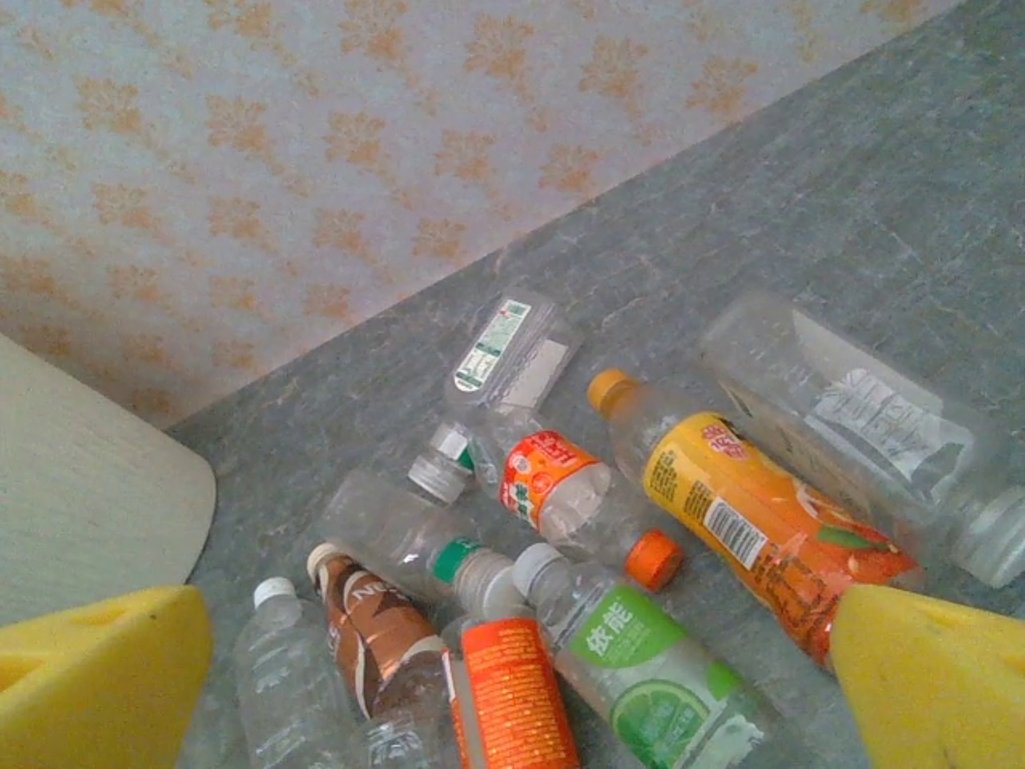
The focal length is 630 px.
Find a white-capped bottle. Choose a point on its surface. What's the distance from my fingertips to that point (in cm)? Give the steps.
Where the fingertips would meet: at (521, 614), depth ≈ 9.3 cm
White-capped bottle: at (916, 463), depth ≈ 24.7 cm
Ahead = object depth − fingertip depth = 24.7 − 9.3 = 15.4 cm
Right of the fingertips ≈ 15.8 cm
Down from the fingertips ≈ -0.2 cm
Total distance = √(ahead² + right² + down²) = √(15.4² + 15.8² + (-0.2)²) = 22.1 cm
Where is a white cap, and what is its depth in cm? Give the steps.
Pixel: (538, 553)
Opposite edges: (515, 583), (550, 546)
Size in pixels = √((550 − 515)² + (583 − 546)²) = 51 px
Real size ≈ 2.9 cm
Depth = focal length × real size ÷ size in pixels = 630 × 2.9 ÷ 51 = 35.8 cm
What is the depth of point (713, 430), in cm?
33.0
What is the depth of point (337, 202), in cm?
57.3
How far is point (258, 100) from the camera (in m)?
0.50
